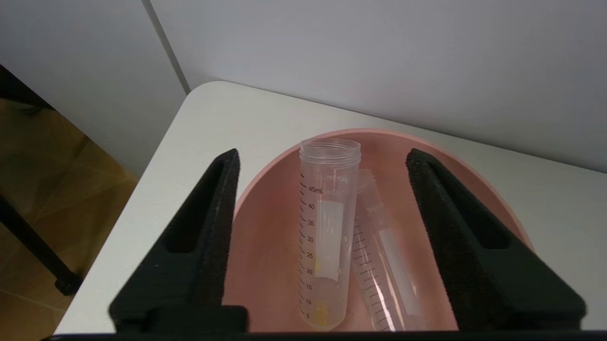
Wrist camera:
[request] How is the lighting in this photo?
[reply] The lighting is rather dim, especially on the floor at the left.
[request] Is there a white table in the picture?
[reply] Yes, there is.
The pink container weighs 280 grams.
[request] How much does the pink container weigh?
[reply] The pink container weighs 280 grams.
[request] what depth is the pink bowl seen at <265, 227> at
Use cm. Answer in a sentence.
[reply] Its depth is about 18 cm.
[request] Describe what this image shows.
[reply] Two clear plastic tubes with pale labels rest in a round pink container on a white table, with dark gripper fingers on either side.
